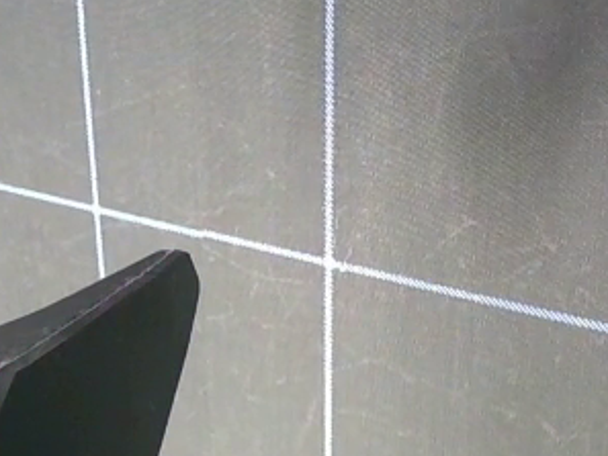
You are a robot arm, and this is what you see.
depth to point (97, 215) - 33.3 centimeters
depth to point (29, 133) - 34.2 centimeters
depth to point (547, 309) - 23.1 centimeters
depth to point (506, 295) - 23.8 centimeters
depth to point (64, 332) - 10.5 centimeters
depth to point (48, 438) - 10.2 centimeters
